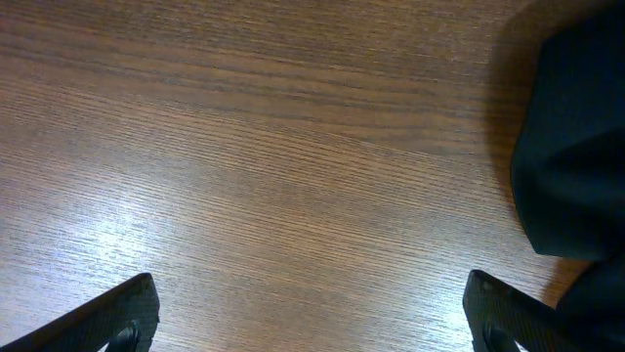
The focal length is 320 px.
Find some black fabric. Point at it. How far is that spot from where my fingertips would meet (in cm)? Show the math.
Where the fingertips would meet: at (310, 288), depth ≈ 9.5 cm
Black fabric: at (569, 153), depth ≈ 15.5 cm
Forward = object depth − fingertip depth = 15.5 − 9.5 = 6.0 cm
Right of the fingertips ≈ 12.7 cm
Down from the fingertips ≈ -4.5 cm
Total distance = √(forward² + right² + down²) = √(6.0² + 12.7² + (-4.5)²) = 14.7 cm
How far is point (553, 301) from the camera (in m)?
0.19
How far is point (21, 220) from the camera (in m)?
0.21
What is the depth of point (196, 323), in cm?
22.0
